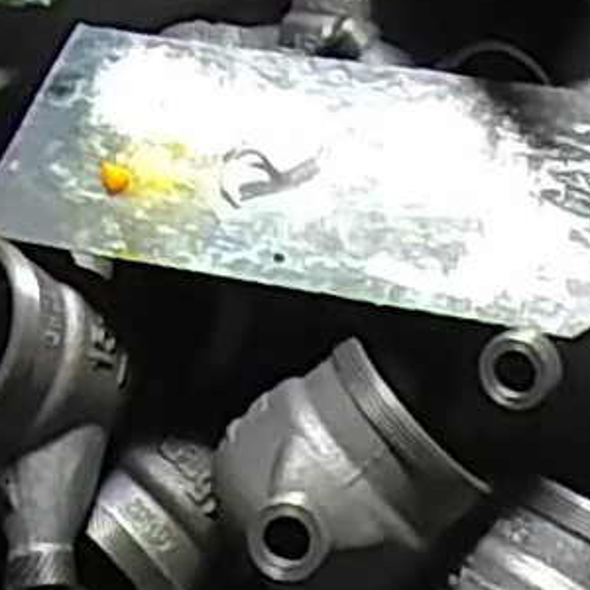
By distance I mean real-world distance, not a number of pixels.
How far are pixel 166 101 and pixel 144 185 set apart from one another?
0.162 feet

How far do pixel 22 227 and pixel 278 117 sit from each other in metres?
0.112

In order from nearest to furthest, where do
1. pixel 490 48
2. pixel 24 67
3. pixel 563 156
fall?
1. pixel 563 156
2. pixel 490 48
3. pixel 24 67

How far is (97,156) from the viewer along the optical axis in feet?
1.689

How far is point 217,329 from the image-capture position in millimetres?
499

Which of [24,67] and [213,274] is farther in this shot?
[24,67]

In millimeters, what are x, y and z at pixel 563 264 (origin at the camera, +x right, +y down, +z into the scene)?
(99, -11, 475)

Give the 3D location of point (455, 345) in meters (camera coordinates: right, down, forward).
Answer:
(0.061, 0.019, 0.496)

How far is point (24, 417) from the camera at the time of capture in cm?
49.2

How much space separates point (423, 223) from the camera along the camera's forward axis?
0.488 m

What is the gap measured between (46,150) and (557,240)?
0.669 feet

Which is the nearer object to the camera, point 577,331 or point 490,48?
point 577,331

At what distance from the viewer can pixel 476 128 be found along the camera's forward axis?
0.518 m

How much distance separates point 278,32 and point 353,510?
317mm

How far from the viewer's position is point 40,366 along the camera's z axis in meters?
0.483

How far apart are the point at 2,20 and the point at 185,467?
15.14 inches

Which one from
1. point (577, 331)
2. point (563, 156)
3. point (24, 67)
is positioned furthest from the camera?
point (24, 67)

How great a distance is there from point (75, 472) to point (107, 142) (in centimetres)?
13.1

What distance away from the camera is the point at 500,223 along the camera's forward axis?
0.490m

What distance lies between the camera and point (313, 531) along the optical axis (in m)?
0.421

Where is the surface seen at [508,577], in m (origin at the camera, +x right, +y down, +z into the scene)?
(0.074, 0.098, 0.459)

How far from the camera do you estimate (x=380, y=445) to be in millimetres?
451

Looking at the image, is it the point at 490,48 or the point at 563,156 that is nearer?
the point at 563,156
